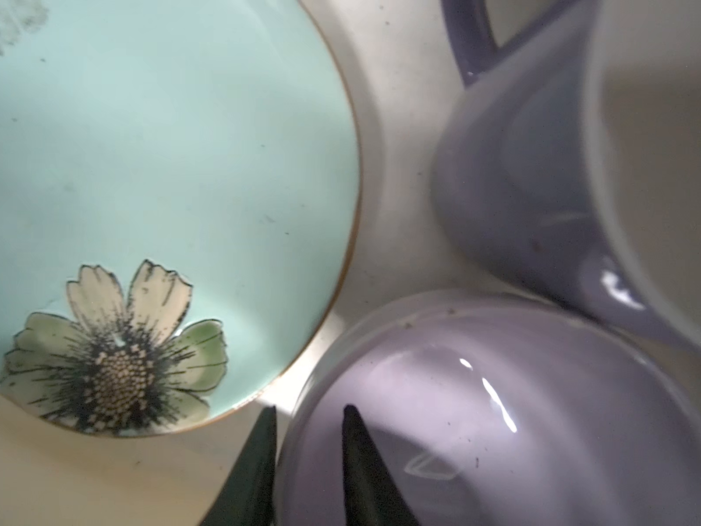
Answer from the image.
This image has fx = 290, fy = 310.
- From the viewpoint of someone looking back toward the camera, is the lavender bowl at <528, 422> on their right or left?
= left
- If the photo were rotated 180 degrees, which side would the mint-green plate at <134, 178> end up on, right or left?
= right
